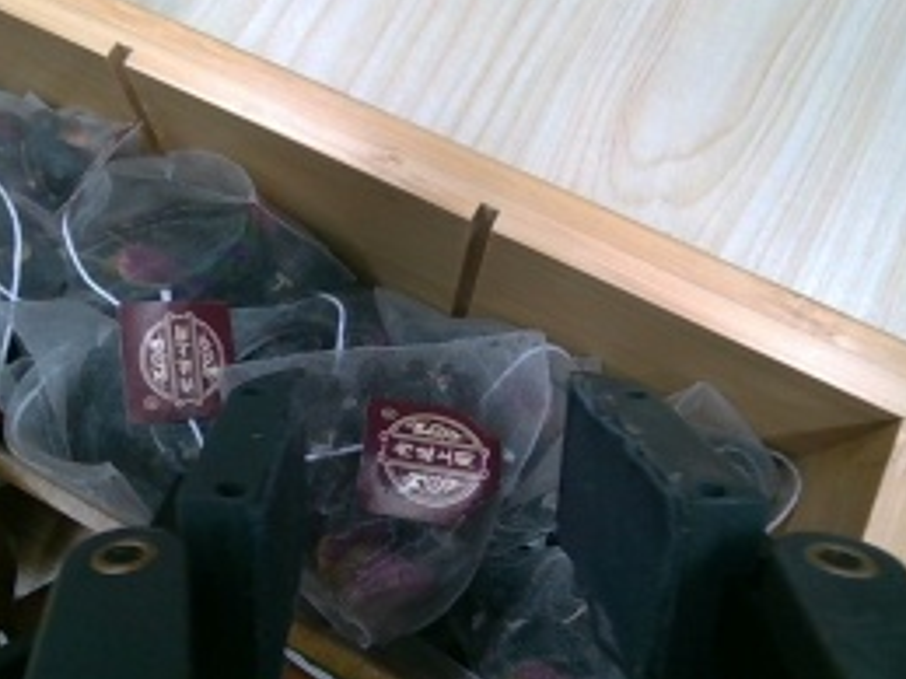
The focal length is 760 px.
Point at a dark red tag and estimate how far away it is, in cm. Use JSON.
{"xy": [432, 456], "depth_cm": 11.2}
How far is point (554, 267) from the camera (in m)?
0.12
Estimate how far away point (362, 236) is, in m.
0.14
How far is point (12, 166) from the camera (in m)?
0.14
